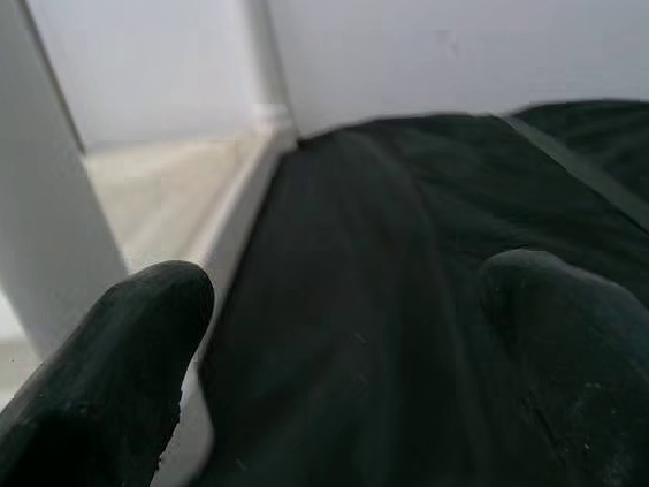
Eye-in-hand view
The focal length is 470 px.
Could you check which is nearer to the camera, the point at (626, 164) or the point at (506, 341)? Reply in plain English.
The point at (506, 341), it seems.
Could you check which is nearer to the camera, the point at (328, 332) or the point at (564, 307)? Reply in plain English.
The point at (564, 307), it seems.
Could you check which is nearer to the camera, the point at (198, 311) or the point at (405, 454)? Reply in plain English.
The point at (198, 311), it seems.
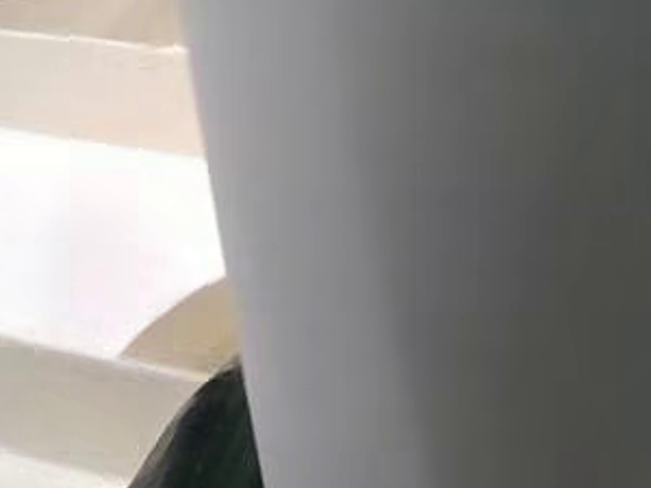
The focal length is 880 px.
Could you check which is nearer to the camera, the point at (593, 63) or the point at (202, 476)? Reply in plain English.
The point at (593, 63), it seems.
